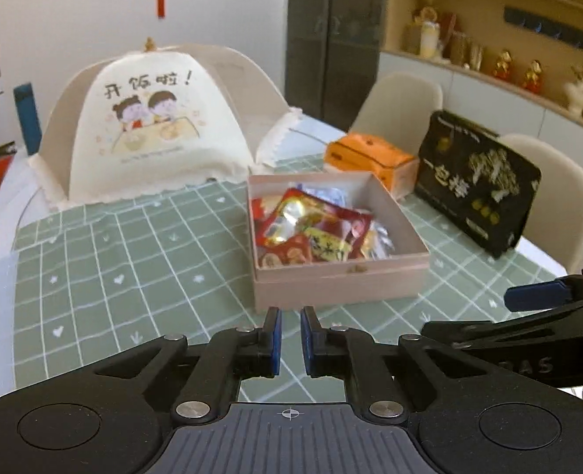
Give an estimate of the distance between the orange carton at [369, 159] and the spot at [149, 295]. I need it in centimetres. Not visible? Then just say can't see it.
39.8
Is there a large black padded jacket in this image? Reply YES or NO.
NO
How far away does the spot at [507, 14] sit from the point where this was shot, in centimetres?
93.8
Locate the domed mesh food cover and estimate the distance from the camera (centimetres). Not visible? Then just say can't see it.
can't see it
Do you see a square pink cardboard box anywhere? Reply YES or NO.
YES
